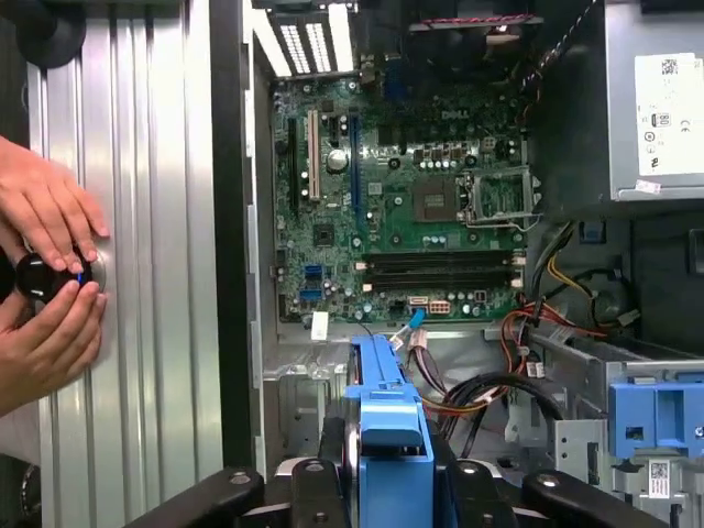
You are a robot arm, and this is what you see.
Input: Tell which is farther away: pixel column 69, row 416 or pixel column 493, row 75.
Output: Pixel column 69, row 416
Input: Along the viewing direction, how far away is pixel column 183, row 432 (m)?
Output: 0.465 m
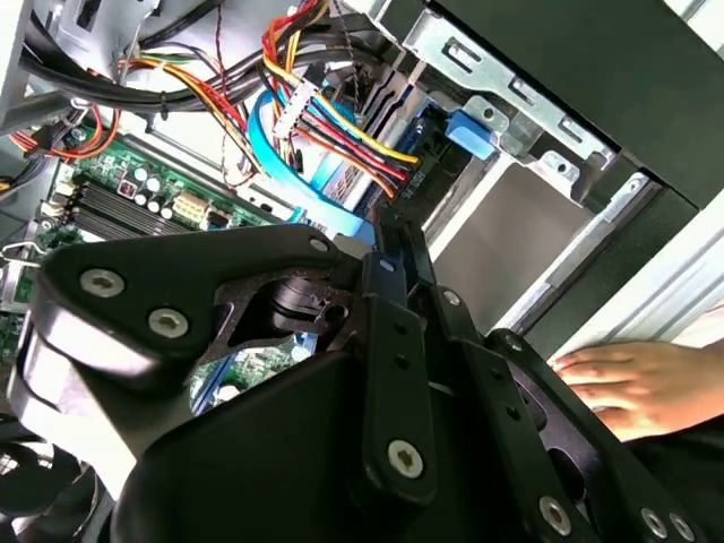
Input: Tell which is farther away: pixel column 489, row 140 or pixel column 243, row 344.
Output: Pixel column 489, row 140
Input: Along the viewing direction, how far away is pixel column 669, row 364 (m)?
Output: 0.399 m
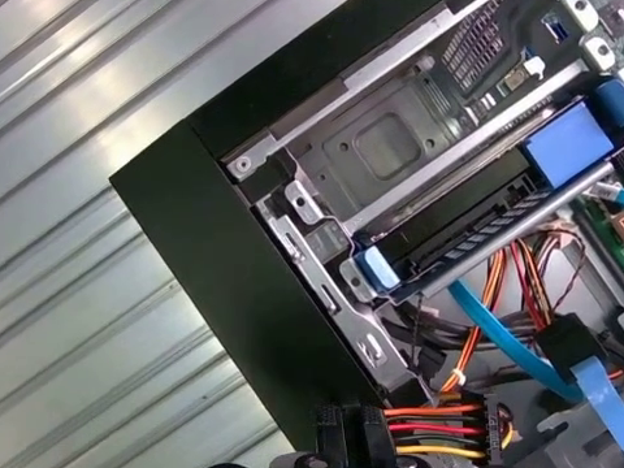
Input: Tell which is farther away: pixel column 528, row 297 or pixel column 157, row 73.
Output: Pixel column 157, row 73
Input: Along the viewing direction, how far away is pixel column 464, row 211 (m)?
Output: 0.194 m
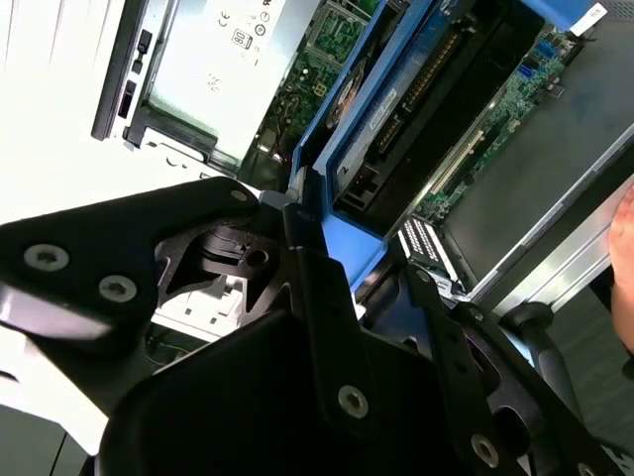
Input: Tell which is farther away: pixel column 166, row 269 or pixel column 408, row 155.
Output: Pixel column 408, row 155
Input: Along the viewing direction, how far away is pixel column 586, row 118 (m)?
Output: 0.339 m
